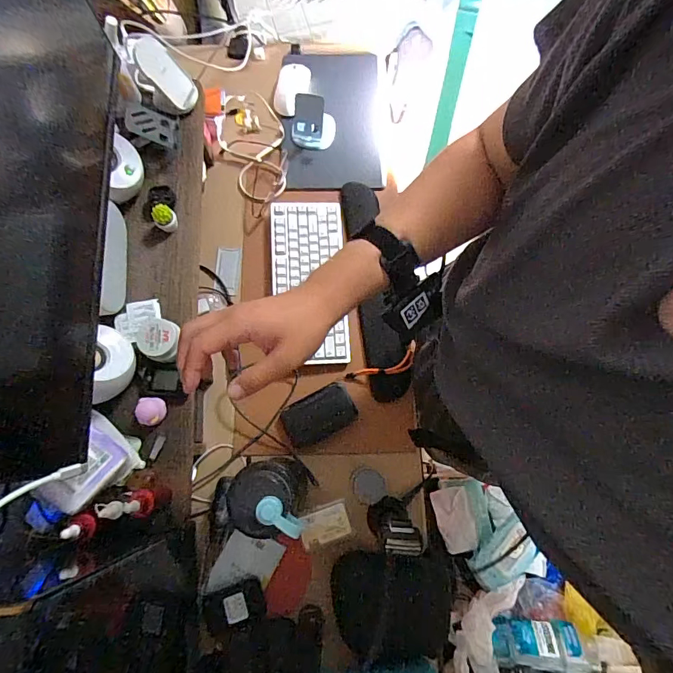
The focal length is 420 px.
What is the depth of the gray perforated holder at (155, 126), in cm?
71.2
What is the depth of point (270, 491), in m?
0.556
